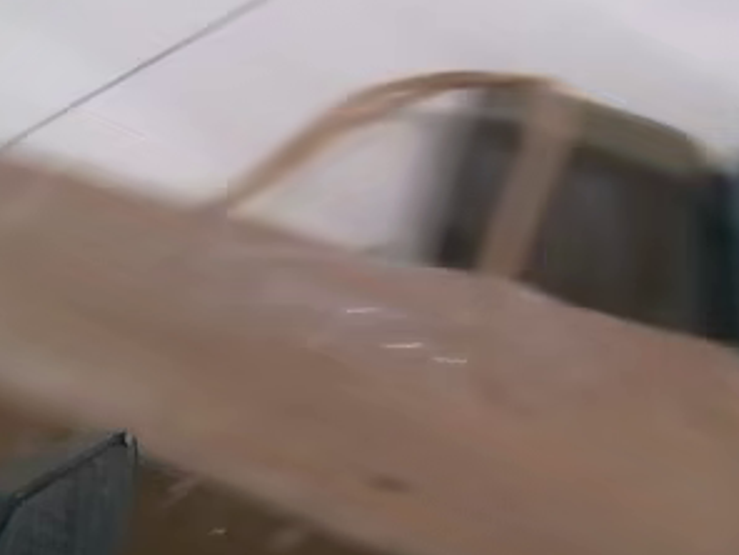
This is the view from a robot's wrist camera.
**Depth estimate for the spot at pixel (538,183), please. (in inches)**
Approximately 11.3 inches.

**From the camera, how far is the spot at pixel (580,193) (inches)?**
Approximately 11.3 inches.

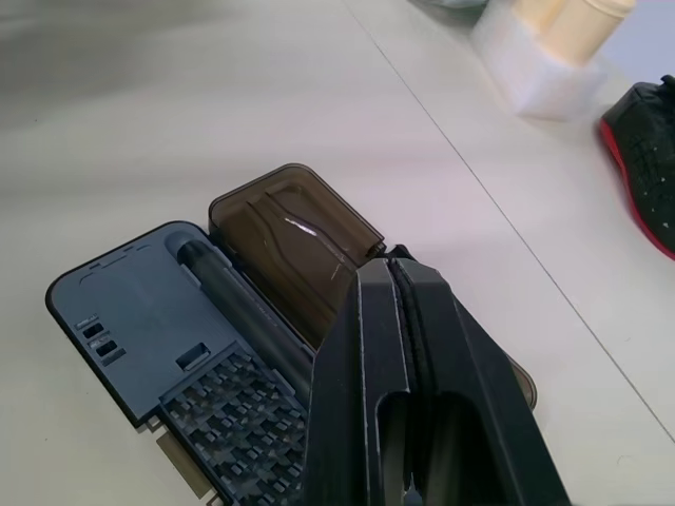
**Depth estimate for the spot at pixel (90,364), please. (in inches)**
Approximately 6.8 inches.

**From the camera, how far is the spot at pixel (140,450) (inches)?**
Approximately 6.7 inches.

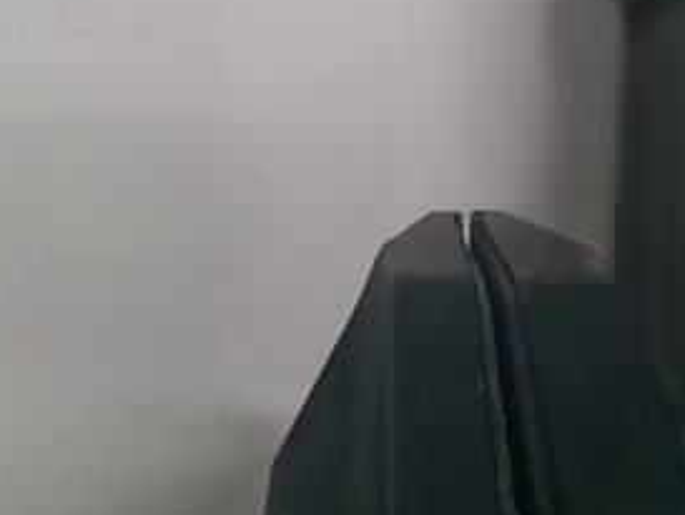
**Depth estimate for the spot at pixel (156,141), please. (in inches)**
Approximately 4.9 inches.

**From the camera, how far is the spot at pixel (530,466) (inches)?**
Approximately 2.4 inches.

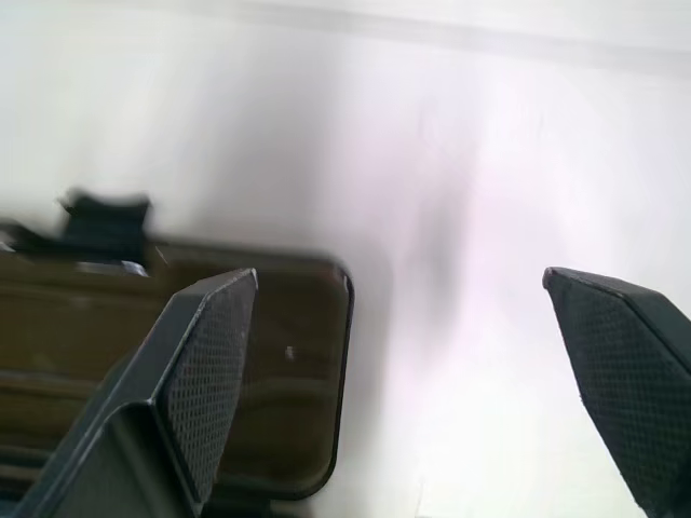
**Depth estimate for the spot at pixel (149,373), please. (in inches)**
Approximately 2.4 inches.

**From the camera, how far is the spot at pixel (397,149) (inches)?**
Approximately 6.7 inches.

